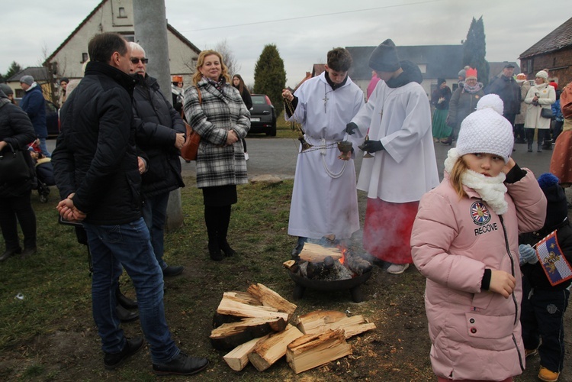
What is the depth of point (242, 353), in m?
2.95
